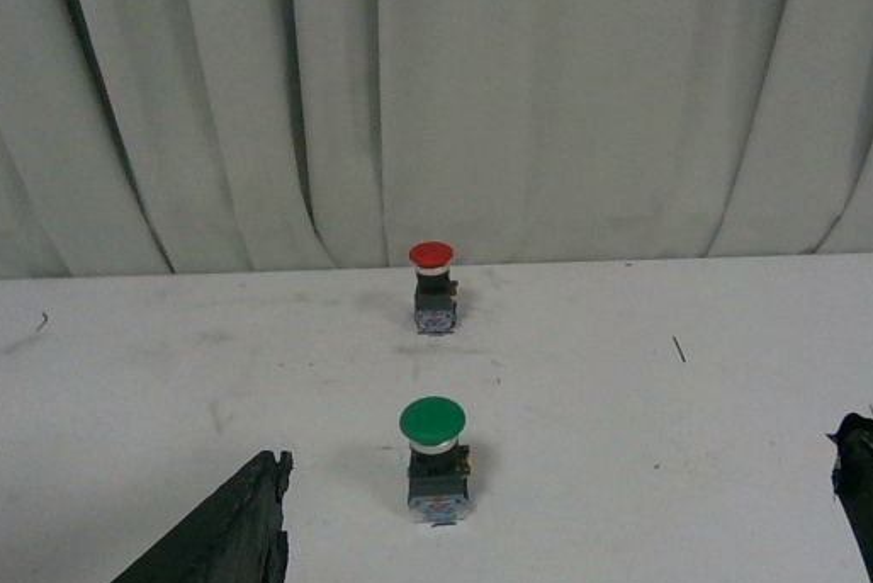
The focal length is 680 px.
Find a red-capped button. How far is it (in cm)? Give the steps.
Pixel: (430, 255)
Edges: (410, 254), (452, 254)
Apparent size = 452 - 410 = 42 px
Actual size: about 3.6 cm
Distance from the camera = focal length * actual size / apparent size = 680 * 3.6 / 42 = 58.3 cm
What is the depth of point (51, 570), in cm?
40.0
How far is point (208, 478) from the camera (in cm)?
46.1
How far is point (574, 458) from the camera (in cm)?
46.8
